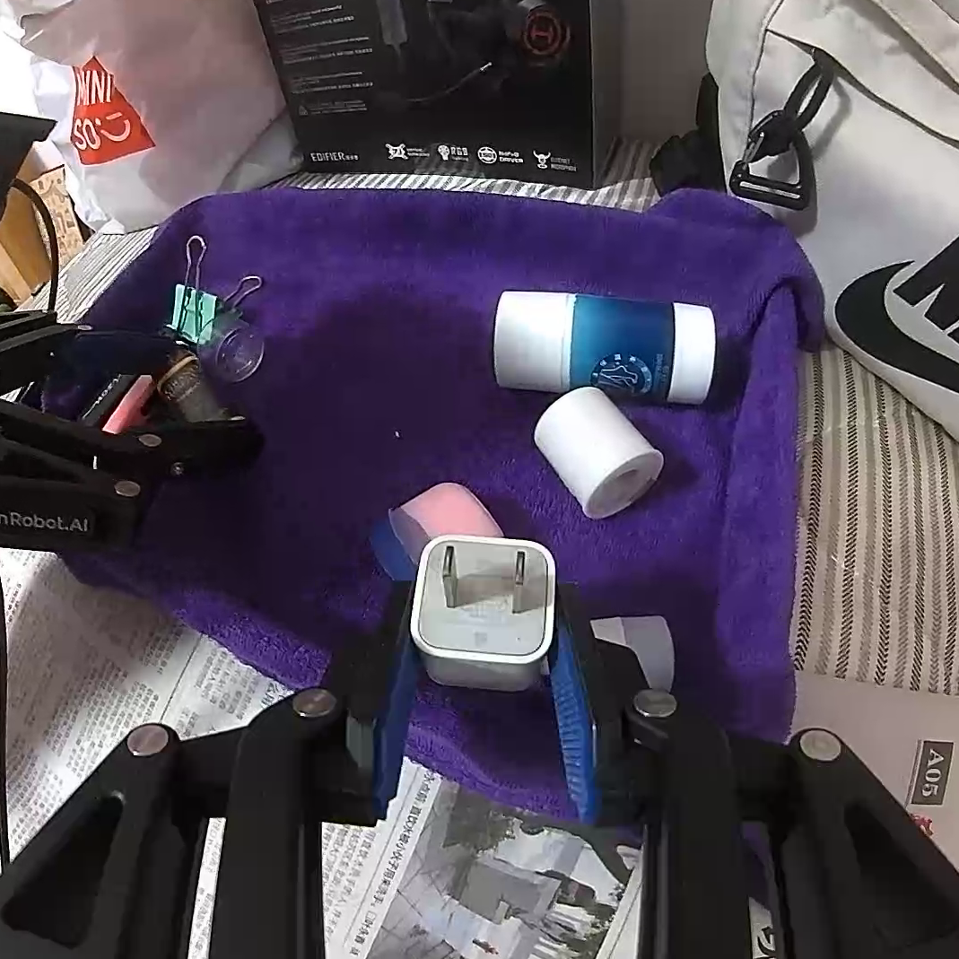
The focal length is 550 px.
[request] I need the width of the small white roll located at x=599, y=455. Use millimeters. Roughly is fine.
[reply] 28
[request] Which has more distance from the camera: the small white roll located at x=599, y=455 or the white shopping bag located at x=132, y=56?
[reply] white shopping bag
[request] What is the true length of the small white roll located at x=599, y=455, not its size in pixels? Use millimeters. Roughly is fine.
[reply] 40
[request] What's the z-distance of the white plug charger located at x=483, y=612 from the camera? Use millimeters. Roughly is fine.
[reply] 105
